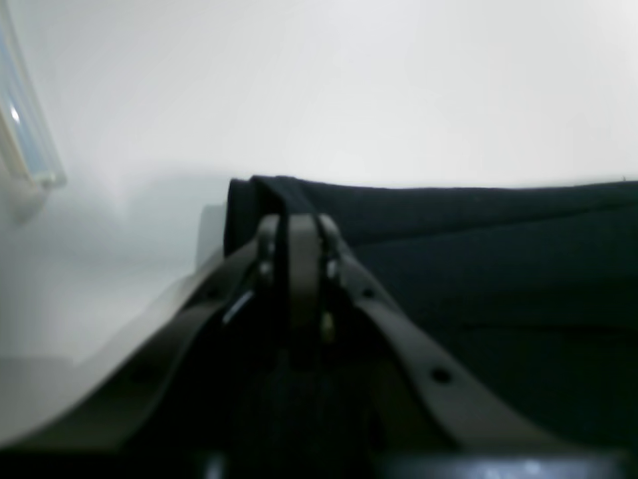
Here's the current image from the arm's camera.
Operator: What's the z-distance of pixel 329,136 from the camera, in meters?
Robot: 0.20
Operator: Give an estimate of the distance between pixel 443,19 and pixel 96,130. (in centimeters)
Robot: 21
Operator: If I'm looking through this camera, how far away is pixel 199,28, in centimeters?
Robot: 19
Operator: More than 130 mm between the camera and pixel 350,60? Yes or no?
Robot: yes
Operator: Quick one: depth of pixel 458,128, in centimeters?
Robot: 22
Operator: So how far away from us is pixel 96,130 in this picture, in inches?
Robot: 7
